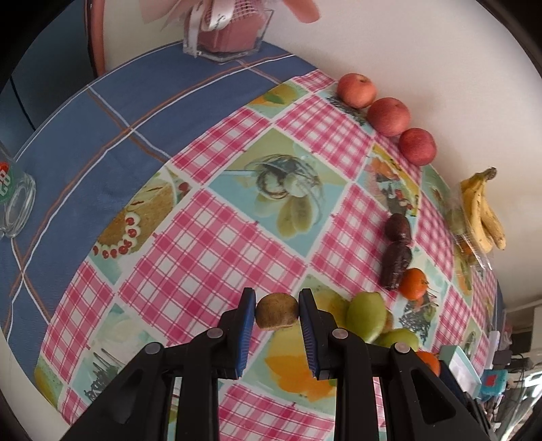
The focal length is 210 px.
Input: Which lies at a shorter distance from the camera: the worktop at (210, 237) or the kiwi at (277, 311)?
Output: the kiwi
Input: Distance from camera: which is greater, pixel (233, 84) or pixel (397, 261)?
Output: pixel (233, 84)
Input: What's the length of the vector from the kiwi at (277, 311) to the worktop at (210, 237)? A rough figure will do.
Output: 94 millimeters
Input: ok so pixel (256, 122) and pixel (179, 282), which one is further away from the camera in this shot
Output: pixel (256, 122)
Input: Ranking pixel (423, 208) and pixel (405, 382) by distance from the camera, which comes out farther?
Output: pixel (423, 208)
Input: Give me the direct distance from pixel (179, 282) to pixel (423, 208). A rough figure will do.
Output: 358 millimeters
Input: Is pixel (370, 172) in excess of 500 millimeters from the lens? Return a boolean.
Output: false
